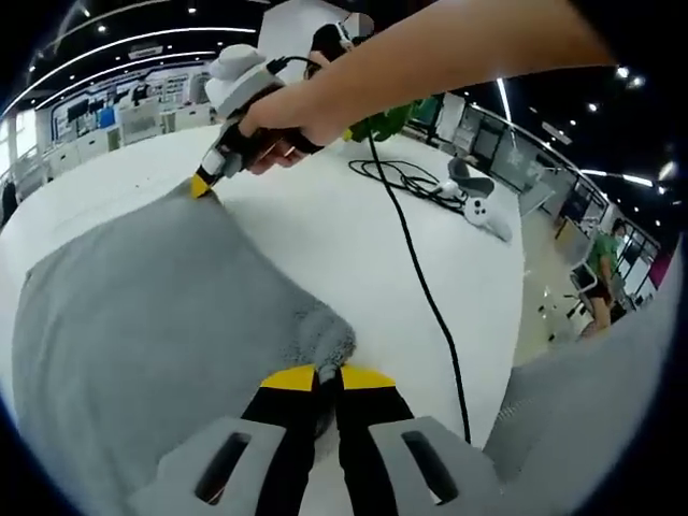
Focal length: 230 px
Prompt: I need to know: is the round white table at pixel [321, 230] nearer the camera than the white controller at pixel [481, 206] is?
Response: Yes.

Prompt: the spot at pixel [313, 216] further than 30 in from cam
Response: No.

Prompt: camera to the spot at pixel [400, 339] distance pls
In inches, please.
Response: 7.3

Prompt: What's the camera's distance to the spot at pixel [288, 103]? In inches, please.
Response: 6.2

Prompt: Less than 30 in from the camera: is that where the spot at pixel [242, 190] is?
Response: Yes.

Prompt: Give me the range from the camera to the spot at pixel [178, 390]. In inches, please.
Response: 3.9

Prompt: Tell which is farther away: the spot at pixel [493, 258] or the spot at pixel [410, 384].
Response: spot at pixel [493, 258]

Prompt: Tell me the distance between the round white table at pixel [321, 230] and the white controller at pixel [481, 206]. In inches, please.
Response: 14.3

